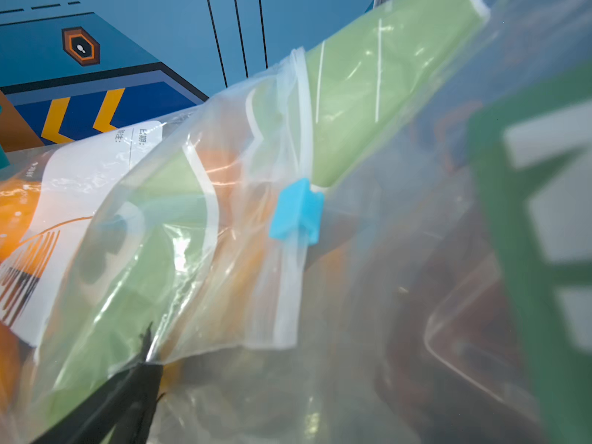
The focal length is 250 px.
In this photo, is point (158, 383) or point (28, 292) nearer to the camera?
point (158, 383)

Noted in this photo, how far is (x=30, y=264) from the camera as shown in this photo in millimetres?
124

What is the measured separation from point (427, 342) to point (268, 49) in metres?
0.429

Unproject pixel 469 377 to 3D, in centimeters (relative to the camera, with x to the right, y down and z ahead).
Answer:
(9.0, 7.5, 13.6)

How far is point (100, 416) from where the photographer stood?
64mm

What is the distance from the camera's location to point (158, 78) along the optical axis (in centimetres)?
38.3

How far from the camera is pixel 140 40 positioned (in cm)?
34.7

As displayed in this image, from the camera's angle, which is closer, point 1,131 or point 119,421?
point 119,421

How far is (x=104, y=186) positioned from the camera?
5.78 inches

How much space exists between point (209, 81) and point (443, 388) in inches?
18.25

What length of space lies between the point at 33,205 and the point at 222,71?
34.7 cm

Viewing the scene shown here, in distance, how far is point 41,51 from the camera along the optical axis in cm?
32.5

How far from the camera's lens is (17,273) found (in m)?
0.122

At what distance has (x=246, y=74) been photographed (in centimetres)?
41.3

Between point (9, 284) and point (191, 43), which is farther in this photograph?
point (191, 43)

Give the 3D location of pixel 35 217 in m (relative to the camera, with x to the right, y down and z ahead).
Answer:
(-0.151, -0.002, 0.136)

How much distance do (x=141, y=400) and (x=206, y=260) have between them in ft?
0.166
